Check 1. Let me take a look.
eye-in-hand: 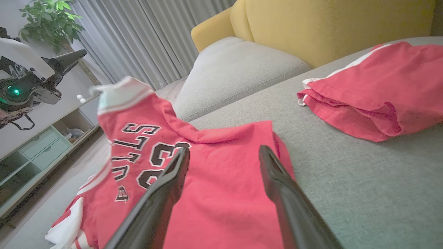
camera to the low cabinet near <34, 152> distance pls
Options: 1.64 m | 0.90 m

1.64 m

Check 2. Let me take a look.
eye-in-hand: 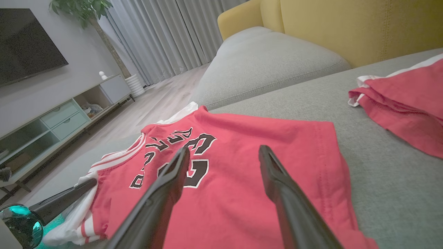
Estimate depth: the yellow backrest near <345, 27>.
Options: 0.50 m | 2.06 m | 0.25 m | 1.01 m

0.50 m

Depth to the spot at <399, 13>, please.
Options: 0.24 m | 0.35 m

0.35 m

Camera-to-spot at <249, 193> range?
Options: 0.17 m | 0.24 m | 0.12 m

0.17 m

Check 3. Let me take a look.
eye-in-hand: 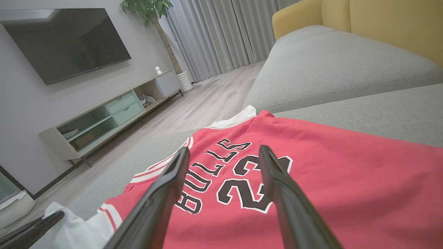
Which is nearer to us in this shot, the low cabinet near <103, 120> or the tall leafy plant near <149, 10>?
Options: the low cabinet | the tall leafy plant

the low cabinet

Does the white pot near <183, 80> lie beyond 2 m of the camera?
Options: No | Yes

Yes

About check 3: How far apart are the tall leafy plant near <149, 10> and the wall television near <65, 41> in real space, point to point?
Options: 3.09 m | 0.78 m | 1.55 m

1.55 m

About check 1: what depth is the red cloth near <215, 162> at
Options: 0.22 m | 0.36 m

0.22 m

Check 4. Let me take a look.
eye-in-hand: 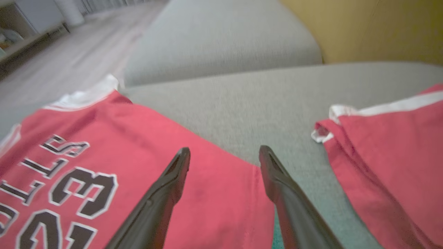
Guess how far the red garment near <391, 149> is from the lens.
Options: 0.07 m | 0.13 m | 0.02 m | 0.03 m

0.13 m

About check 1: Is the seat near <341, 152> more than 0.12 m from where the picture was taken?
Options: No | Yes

Yes

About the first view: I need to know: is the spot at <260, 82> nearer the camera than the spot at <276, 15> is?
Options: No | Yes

Yes

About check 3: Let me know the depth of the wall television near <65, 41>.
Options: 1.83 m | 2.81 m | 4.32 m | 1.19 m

1.83 m

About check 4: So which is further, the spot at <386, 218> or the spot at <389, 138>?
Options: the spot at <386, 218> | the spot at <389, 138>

the spot at <389, 138>

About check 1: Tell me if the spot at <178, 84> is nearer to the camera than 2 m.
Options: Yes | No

No

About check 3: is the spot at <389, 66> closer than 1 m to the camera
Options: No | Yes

Yes

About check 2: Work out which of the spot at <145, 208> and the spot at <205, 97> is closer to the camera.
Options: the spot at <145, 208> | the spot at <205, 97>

the spot at <145, 208>

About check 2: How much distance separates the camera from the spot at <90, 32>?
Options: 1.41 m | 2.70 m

2.70 m

